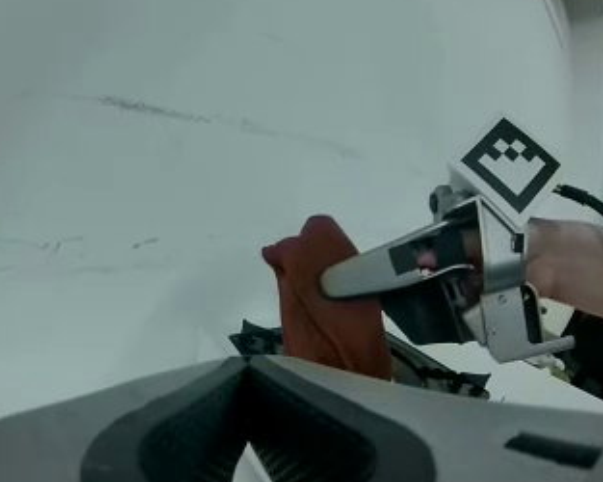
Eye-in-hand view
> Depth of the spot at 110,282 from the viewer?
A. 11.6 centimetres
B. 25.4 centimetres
B. 25.4 centimetres
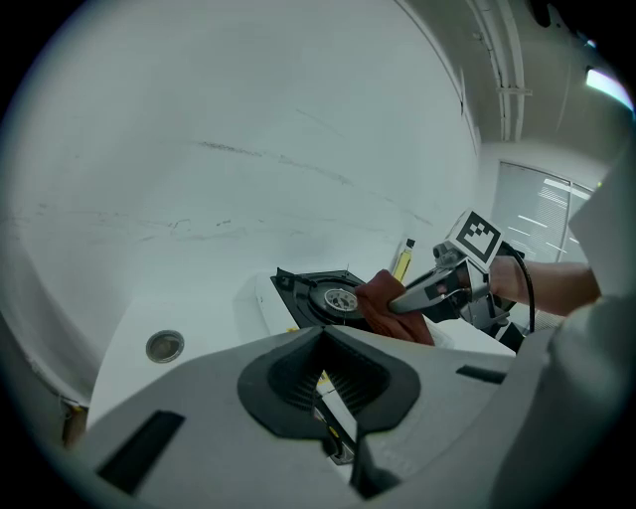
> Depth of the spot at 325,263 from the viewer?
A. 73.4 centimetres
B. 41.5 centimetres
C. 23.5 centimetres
B. 41.5 centimetres
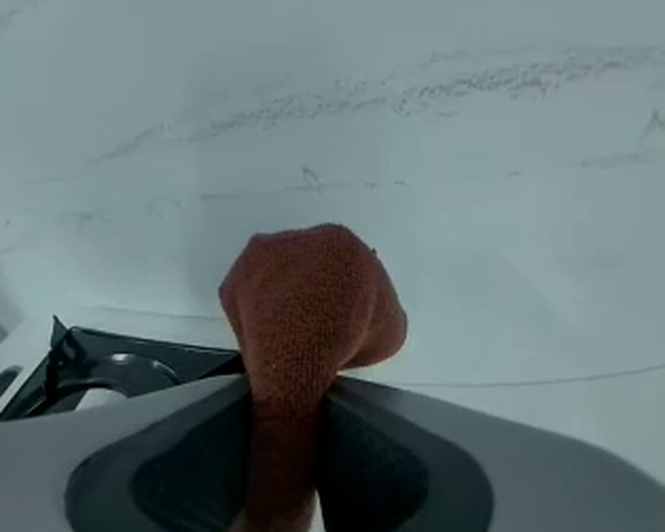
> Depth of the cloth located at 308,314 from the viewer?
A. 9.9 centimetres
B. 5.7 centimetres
A. 9.9 centimetres
